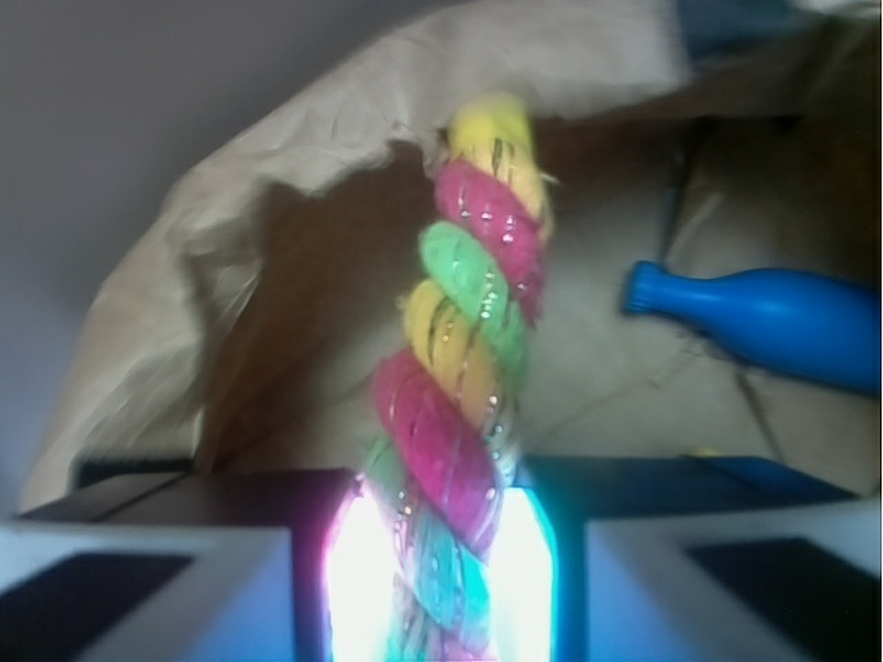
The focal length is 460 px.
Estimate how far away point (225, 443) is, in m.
0.183
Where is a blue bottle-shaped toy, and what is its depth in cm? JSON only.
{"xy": [795, 323], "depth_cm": 13.9}
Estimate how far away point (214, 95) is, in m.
0.199
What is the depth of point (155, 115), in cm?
20.3
